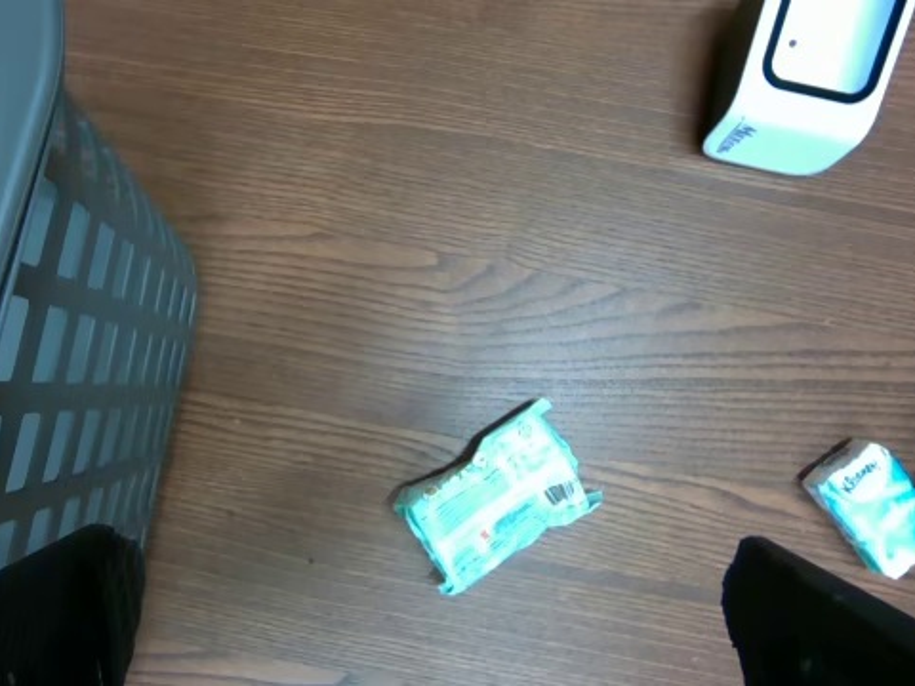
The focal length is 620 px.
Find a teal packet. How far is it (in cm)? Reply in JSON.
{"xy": [477, 511], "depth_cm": 38.3}
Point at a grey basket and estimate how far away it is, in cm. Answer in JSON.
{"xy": [8, 273], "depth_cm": 15.2}
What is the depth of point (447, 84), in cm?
44.0
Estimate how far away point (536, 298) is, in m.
0.427
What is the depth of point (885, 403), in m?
0.430
